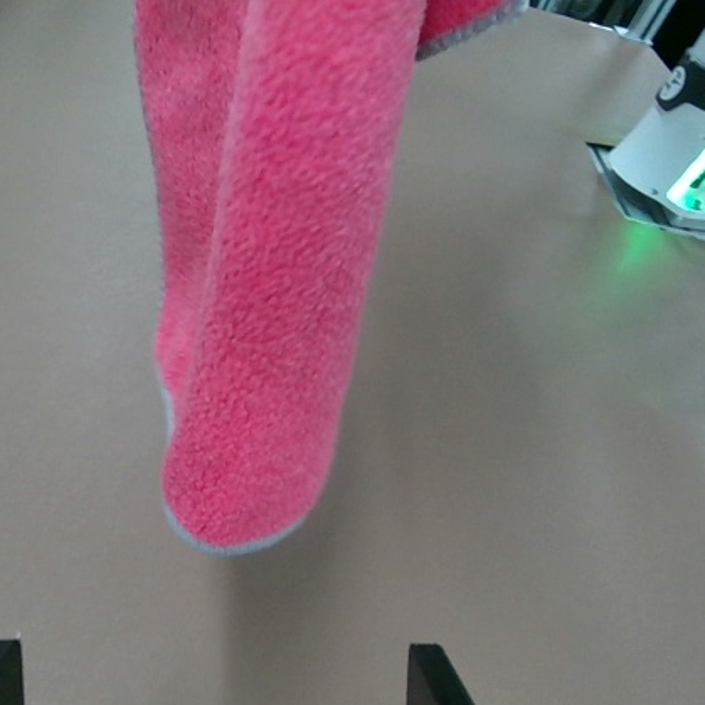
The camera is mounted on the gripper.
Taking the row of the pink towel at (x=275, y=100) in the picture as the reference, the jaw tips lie below it.
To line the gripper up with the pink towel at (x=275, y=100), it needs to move 0.014 m right.
